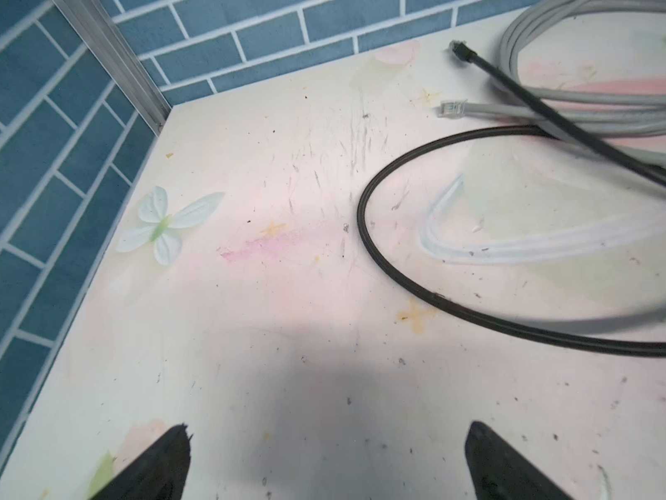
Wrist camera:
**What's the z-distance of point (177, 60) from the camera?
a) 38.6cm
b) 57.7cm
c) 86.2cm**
a

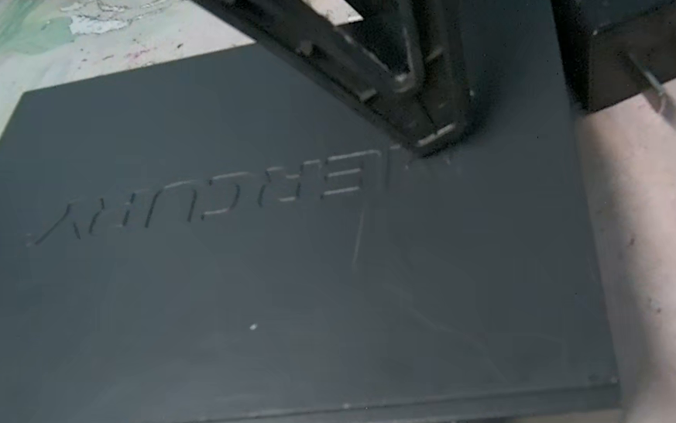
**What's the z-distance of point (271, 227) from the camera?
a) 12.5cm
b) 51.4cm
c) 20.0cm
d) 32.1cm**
a

